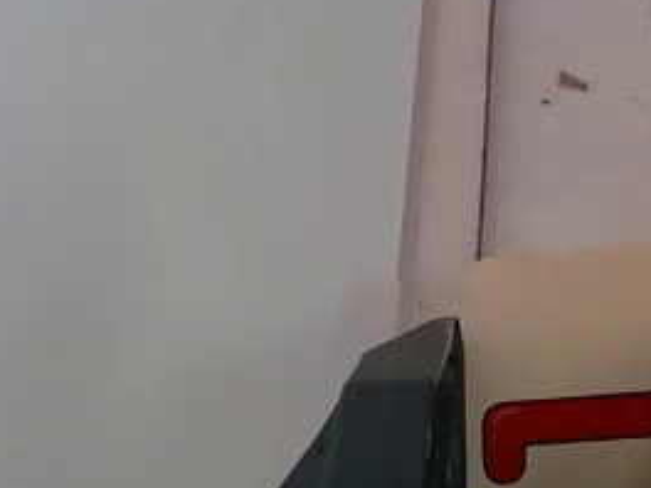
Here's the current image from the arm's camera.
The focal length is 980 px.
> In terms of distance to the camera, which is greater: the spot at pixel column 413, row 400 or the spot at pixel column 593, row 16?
spot at pixel column 593, row 16
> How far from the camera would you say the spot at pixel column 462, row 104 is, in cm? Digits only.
13.7
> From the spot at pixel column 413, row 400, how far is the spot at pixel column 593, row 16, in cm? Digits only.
7.9
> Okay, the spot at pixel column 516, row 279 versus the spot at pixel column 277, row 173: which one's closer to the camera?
spot at pixel column 516, row 279
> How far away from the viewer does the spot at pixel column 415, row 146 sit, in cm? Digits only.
13.6
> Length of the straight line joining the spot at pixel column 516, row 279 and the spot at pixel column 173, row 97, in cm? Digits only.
7.1
